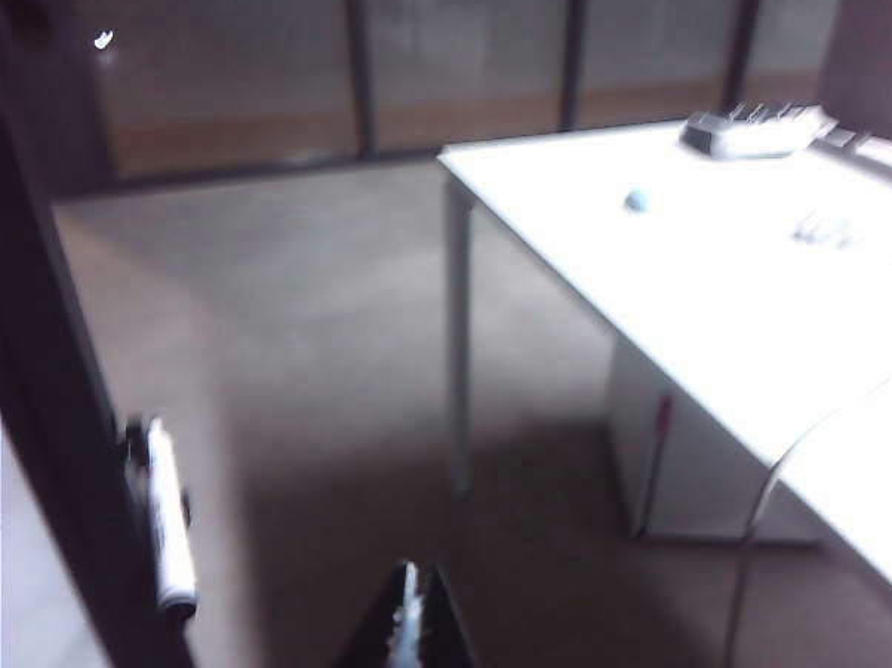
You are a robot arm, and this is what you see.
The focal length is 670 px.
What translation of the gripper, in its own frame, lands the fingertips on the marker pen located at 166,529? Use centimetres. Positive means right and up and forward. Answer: -14.1, -17.0, 15.0
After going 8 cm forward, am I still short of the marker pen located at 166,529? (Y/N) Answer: Y
